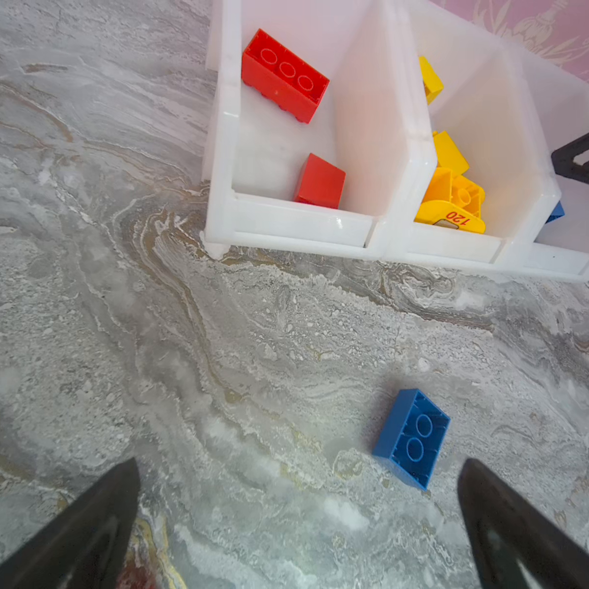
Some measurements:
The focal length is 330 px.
Q1. If grasping right here misses the blue brick at (408,444), should the retry be further to the right or left in the camera view?
A1. right

Q2. Say someone nudges the blue brick at (408,444) straight away from the middle of the picture. Would it slide left or right?
A2. right

Q3. Which of the long red lego at (287,80) or the blue brick at (408,444) survives longer if the picture is cropped upward from its bottom?
A3. the long red lego

